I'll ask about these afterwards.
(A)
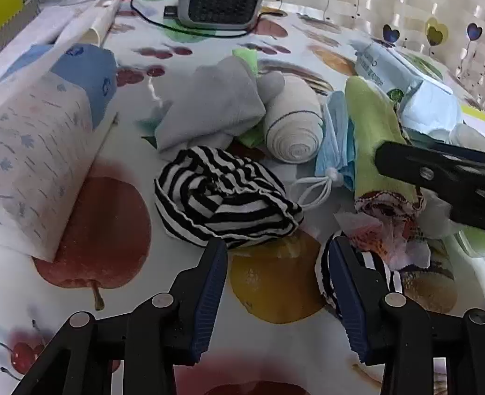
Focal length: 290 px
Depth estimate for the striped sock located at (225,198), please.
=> 0.164 m
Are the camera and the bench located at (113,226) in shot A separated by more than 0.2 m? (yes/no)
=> no
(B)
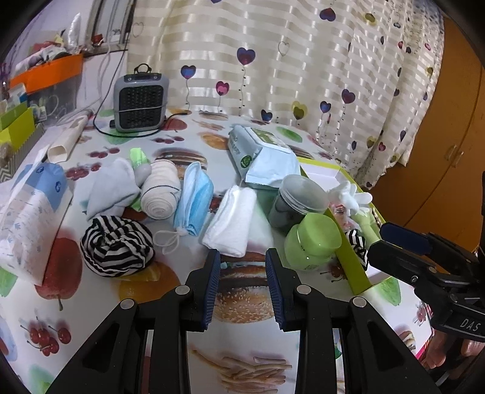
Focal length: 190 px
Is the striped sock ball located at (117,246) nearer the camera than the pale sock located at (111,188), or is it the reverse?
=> the striped sock ball
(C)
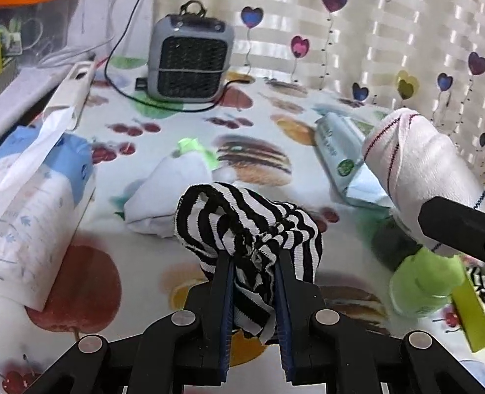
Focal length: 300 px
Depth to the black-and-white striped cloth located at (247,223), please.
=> 0.120 m
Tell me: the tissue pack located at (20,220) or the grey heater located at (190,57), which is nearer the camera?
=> the tissue pack
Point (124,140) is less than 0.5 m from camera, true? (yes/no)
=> yes
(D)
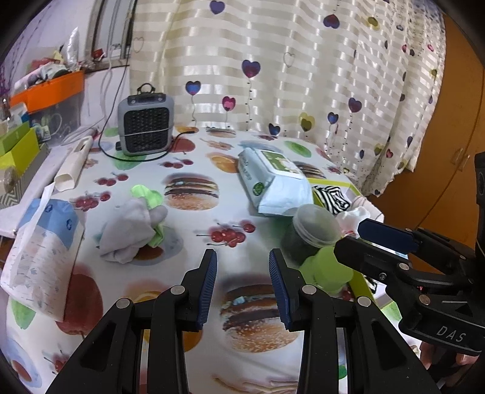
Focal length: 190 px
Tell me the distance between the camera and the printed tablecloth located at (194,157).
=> 0.392 m
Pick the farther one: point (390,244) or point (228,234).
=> point (228,234)
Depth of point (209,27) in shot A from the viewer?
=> 0.350 m
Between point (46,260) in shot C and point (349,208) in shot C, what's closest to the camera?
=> point (46,260) in shot C
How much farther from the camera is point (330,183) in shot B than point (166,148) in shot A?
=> 0.197 m
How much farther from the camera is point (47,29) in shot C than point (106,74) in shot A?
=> 0.305 m
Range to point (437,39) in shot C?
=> 0.543 m
